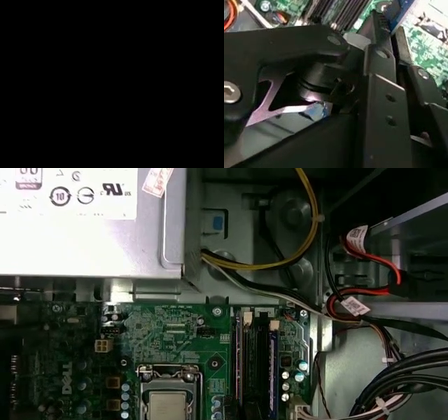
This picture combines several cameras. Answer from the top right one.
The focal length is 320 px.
Input: Can you tell how far the spot at pixel [382, 138] is from the camera? Give it in cm.
Output: 7.7 cm
Input: distance from camera to the spot at pixel [439, 26]? Give it in cm.
Output: 22.0 cm
Input: How far is the spot at pixel [226, 138] to the spot at pixel [386, 11]? Give it in cm.
Output: 11.6 cm
Input: Is the spot at pixel [264, 114] set back farther from the camera than the spot at pixel [226, 138]? (yes/no)
Output: Yes
Input: How far from the camera would you say the spot at pixel [359, 50] is? Give it in cm.
Output: 12.6 cm
